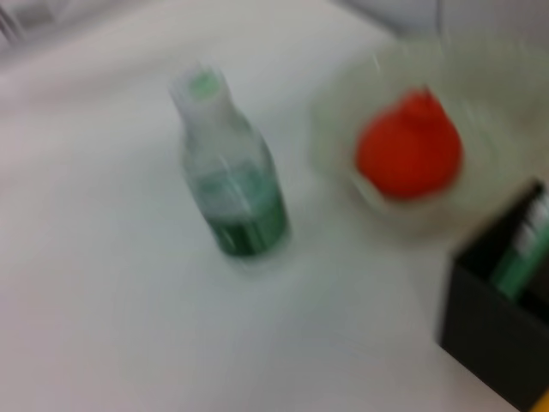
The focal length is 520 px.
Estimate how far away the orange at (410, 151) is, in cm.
39.4
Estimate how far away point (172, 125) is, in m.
0.528
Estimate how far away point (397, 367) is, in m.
0.334
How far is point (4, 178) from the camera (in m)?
0.519
